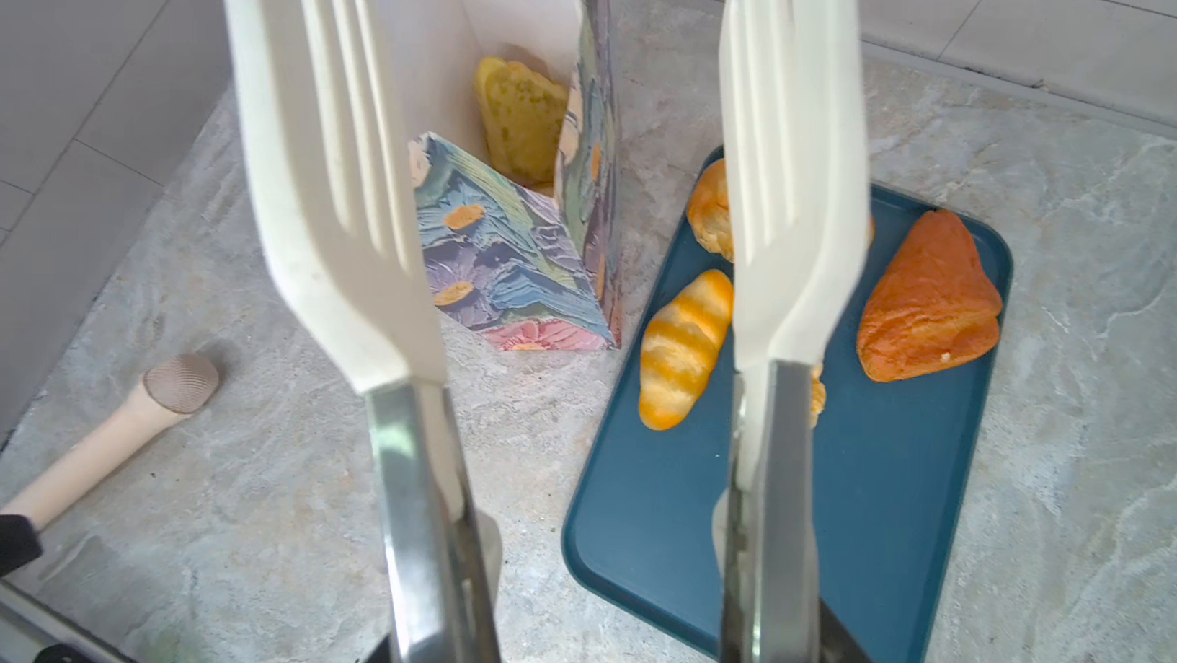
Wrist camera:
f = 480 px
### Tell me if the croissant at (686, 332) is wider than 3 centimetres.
Yes

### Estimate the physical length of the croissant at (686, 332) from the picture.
12.9 centimetres

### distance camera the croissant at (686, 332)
38.1 centimetres

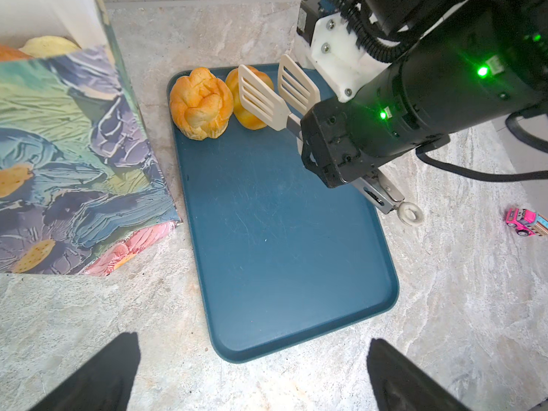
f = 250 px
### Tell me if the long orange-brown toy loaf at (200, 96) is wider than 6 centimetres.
Yes

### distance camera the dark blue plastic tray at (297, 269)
34.0 centimetres

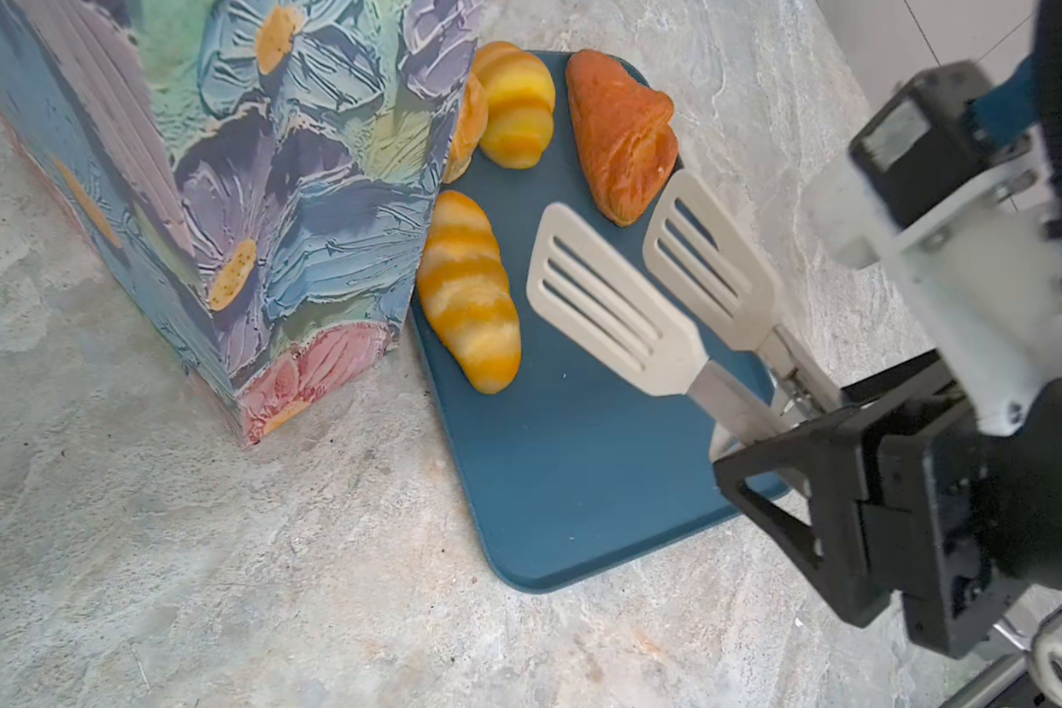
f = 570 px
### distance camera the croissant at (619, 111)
43.5 centimetres

